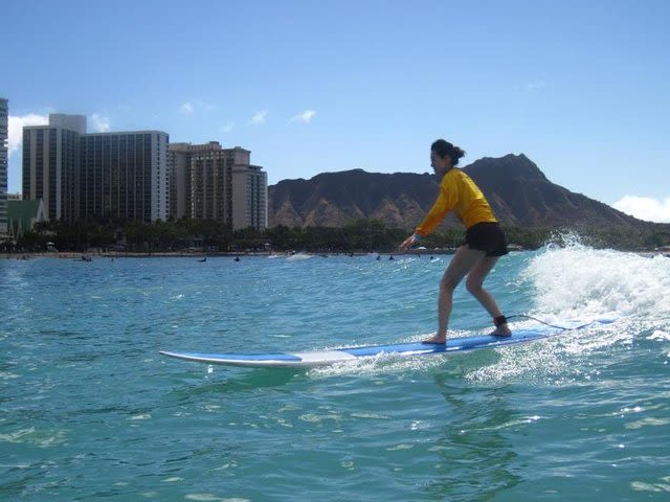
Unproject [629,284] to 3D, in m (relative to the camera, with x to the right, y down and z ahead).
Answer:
(4.43, 0.51, 10.66)

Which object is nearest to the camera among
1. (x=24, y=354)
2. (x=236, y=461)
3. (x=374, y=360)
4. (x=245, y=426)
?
(x=236, y=461)

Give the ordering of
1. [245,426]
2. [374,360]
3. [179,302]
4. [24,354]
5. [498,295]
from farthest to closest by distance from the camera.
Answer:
1. [179,302]
2. [498,295]
3. [24,354]
4. [374,360]
5. [245,426]

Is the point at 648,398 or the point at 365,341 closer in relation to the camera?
the point at 648,398

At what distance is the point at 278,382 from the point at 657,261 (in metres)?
8.27

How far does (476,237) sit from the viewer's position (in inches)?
314

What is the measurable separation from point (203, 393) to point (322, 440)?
202 centimetres

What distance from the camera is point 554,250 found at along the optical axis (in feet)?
58.4

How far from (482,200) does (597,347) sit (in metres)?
2.04

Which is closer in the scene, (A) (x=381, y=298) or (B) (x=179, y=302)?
(A) (x=381, y=298)

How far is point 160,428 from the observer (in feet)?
17.5

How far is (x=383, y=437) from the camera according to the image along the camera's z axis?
4874 millimetres

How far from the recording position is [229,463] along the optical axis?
4419 millimetres

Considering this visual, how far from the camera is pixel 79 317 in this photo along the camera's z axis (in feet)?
51.0

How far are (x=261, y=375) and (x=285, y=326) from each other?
5362 mm

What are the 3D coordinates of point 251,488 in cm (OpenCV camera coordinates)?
(-47, 135, 401)

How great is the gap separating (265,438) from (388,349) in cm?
293

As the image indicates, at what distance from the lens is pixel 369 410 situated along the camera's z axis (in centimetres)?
563

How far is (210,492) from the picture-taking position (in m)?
3.97

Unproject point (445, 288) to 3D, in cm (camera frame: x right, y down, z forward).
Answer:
(126, 42, 805)

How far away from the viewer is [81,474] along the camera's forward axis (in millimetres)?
4315

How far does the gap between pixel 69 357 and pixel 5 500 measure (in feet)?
18.3

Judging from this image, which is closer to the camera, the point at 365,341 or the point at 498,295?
the point at 365,341
